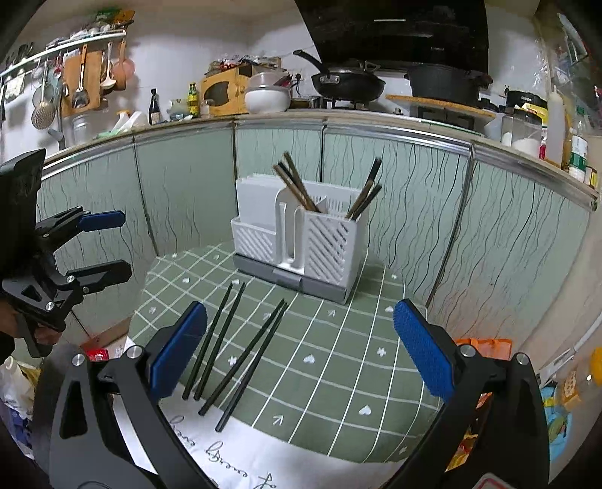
- Would you say the spot at pixel 306,93 is behind the spot at pixel 477,240, depth-wise, from the camera's view? (yes/no)
- yes
- Would you say the spot at pixel 369,160 is behind the spot at pixel 316,434, depth-wise, from the camera's view? (yes/no)
- yes
- Would you say the spot at pixel 373,299 is behind the spot at pixel 124,157, depth-wise, from the camera's view? (yes/no)
- no
- Depth to the spot at pixel 467,167, please. Reply in plain English.
- Looks like 44.7 cm.
- I want to know how far the spot at pixel 369,160 is from the spot at pixel 477,240. Reply in plain English.
- Around 38.2 cm, point to point.
